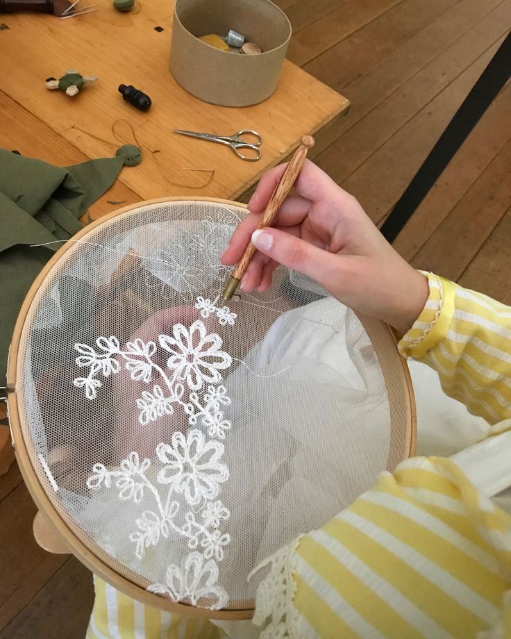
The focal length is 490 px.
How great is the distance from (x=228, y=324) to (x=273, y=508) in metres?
0.18

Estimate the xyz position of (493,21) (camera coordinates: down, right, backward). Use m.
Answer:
(-1.29, 1.03, -2.12)

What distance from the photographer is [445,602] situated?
34cm

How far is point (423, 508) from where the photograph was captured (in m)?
0.37

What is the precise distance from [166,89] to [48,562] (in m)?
0.83

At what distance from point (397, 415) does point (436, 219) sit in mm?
1174

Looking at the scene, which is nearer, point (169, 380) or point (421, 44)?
point (169, 380)

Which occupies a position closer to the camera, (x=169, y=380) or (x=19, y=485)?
(x=169, y=380)

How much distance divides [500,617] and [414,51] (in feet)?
6.72

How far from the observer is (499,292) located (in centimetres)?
143

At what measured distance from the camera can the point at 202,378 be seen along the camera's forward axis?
475mm

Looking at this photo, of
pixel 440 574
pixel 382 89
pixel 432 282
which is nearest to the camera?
pixel 440 574

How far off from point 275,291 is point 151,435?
0.21 meters

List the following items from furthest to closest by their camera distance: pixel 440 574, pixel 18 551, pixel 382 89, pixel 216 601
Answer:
pixel 382 89
pixel 18 551
pixel 216 601
pixel 440 574

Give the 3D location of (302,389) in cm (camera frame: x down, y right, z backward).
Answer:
(7, 5, -51)

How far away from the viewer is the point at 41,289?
1.50ft

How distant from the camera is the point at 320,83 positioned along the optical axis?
2.71ft

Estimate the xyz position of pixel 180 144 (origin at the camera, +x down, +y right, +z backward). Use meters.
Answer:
(-0.25, -0.11, -0.70)

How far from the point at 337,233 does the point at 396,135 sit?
4.38 ft

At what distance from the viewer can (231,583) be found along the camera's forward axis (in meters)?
0.42

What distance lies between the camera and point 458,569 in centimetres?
34

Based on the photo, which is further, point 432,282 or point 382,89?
point 382,89

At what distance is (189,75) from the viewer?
72cm
